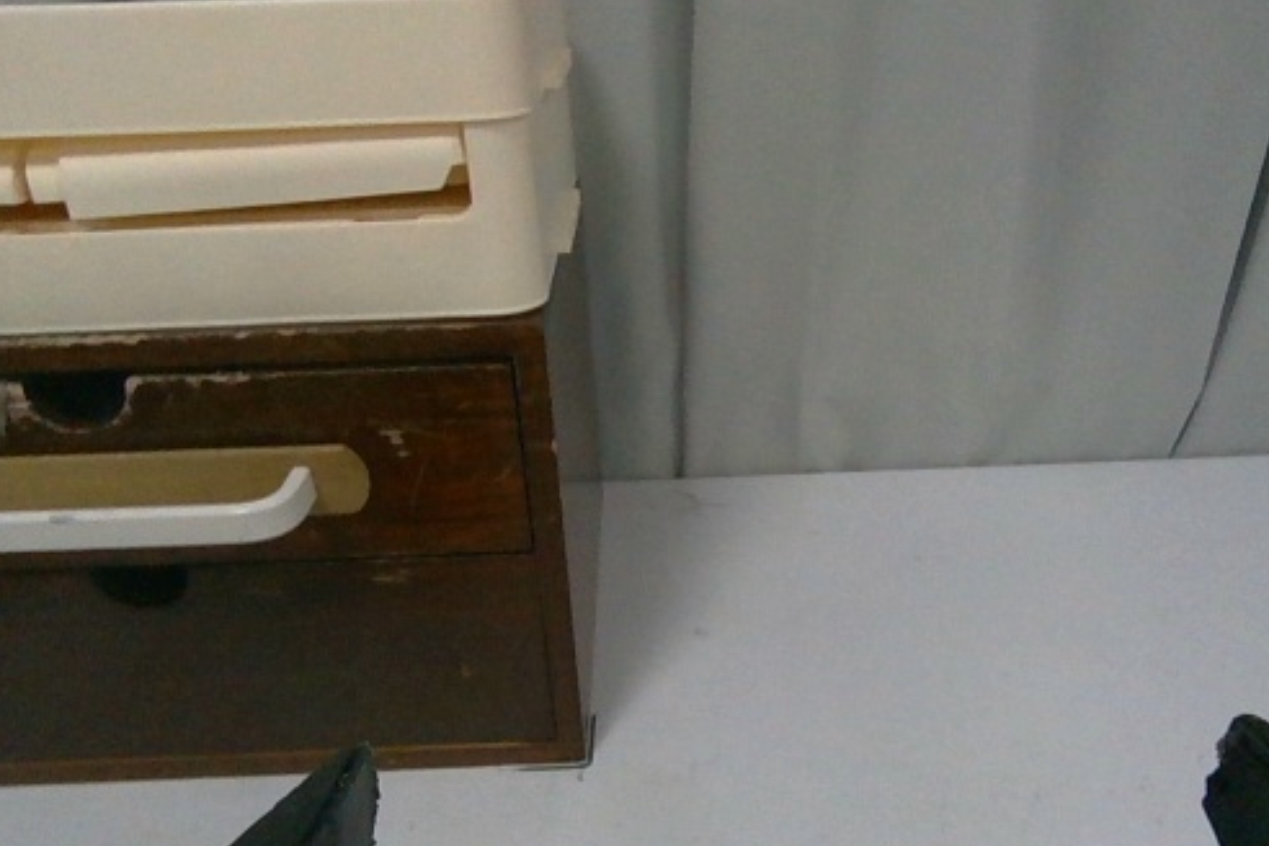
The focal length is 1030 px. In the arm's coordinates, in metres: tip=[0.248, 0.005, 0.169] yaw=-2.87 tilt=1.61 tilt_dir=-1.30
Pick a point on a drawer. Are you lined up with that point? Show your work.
Drawer: pixel (450, 444)
Going straight down, the gripper lands: below the image
Error right in the image: about -0.092 m
Error up in the image: about 0.272 m
Image right, in the arm's axes = (cos(yaw), sin(yaw)) = (cos(-2.87), sin(-2.87)) = (-0.963, -0.268)
Image up, in the arm's axes = (-sin(yaw), cos(yaw)) = (0.268, -0.963)
Move = error right * image right + error up * image up = -0.092 * (-0.963, -0.268) + 0.272 * (0.268, -0.963) = (0.161, -0.237) m
New position = tip + move = (0.248, 0.005) + (0.161, -0.237) = (0.409, -0.232) m
Distance to move = sqrt(0.161^2 + (-0.237)^2) = 0.287 m
Lined up (within 0.02 m)? 0.287 >= 0.02, so no
